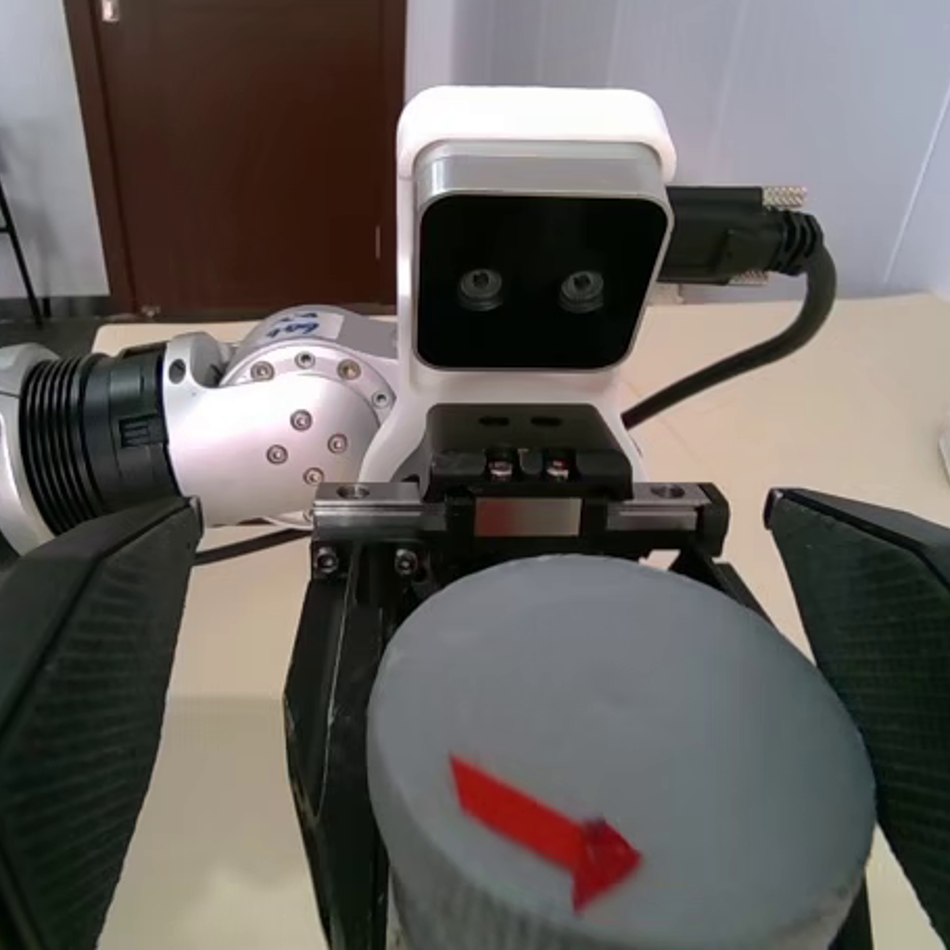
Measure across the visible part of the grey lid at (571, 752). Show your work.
Actual size ≈ 4.6 cm
Endpoints: (368, 752), (863, 752)
Size in the image = 863 - 368 = 495 px
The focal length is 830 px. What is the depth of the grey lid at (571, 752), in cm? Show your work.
Distance from the camera = focal length · actual size / size in the image = 830 · 4.6 / 495 = 7.7 cm
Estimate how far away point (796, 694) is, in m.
0.083
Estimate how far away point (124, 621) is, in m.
0.077
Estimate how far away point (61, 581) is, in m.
0.071
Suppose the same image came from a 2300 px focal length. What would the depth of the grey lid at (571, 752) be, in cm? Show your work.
Distance from the camera = focal length · actual size / size in the image = 2300 · 4.6 / 495 = 21.4 cm
